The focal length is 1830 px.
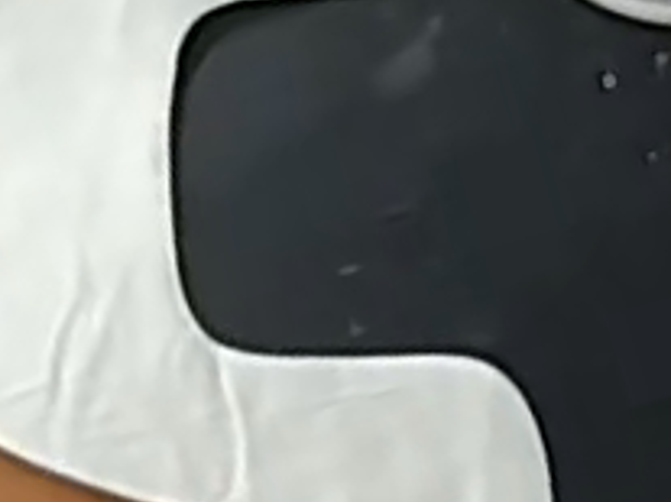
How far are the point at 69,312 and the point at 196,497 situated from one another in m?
0.052

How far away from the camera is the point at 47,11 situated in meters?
0.437

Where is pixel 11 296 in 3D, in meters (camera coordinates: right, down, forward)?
(-0.075, 0.010, 0.426)

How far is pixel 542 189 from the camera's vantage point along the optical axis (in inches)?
16.89

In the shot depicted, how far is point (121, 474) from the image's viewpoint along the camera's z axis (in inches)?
16.30

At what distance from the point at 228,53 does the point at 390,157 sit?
47 millimetres

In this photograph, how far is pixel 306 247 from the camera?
0.424 m

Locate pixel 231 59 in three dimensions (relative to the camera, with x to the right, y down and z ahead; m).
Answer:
(-0.025, -0.046, 0.440)

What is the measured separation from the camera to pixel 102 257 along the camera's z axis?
1.394ft

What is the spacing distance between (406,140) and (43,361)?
98mm

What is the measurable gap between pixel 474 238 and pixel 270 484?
7.3cm

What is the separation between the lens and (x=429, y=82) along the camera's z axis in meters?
0.439

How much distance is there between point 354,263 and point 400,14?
66mm

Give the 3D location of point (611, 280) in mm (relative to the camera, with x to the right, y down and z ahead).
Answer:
(63, 7, 420)

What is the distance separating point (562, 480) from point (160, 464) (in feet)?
0.293

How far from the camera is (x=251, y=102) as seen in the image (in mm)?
436

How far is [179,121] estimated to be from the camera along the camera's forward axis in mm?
433

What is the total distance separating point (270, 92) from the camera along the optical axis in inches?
17.20
